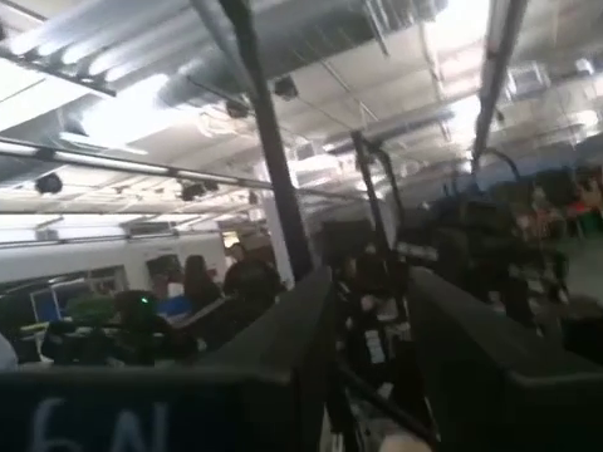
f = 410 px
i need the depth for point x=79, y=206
482 cm from the camera.

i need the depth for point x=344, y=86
367 cm from the camera.

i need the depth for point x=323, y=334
8 cm from the camera.

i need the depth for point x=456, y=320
7 cm from the camera.

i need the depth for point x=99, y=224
487 cm from the camera.

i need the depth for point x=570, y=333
210 cm from the camera.

